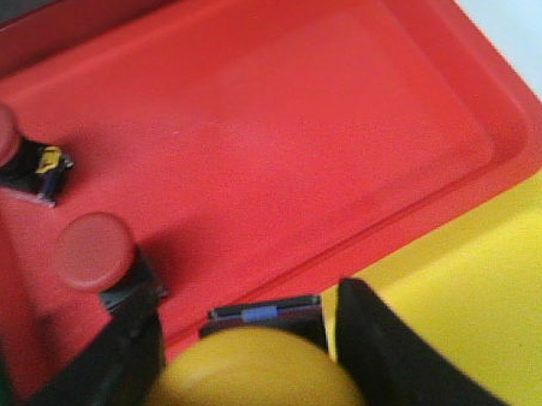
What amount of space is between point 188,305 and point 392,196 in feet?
0.444

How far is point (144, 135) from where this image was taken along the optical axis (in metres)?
0.379

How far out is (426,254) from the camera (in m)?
0.337

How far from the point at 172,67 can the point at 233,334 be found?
12.84 inches

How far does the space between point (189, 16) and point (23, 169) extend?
0.164 metres

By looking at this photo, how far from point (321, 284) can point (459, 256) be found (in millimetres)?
86

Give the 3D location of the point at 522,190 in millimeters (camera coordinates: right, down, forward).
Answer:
(142, -8, 344)

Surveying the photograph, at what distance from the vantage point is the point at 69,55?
0.400 m

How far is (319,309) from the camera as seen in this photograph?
0.118m

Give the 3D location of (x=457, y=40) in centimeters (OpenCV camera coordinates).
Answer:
(11.3, -9.9, 36.0)

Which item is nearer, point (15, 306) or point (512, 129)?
point (15, 306)

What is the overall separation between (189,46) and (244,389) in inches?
13.57

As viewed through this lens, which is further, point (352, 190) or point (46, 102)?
point (46, 102)

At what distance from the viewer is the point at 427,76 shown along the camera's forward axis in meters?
0.387

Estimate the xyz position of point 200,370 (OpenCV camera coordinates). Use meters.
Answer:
(-0.011, 0.025, 0.092)

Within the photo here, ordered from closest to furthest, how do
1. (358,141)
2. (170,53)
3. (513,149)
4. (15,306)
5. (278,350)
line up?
(278,350) < (15,306) < (513,149) < (358,141) < (170,53)

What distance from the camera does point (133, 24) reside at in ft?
1.334

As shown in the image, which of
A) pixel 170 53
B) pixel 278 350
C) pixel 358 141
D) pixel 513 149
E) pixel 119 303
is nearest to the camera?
pixel 278 350

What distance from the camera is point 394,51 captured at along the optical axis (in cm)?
39.4

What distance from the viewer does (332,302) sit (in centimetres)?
31.2

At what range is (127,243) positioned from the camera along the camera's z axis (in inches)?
10.70

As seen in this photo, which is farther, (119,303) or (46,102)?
(46,102)

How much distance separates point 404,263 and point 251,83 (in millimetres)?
153
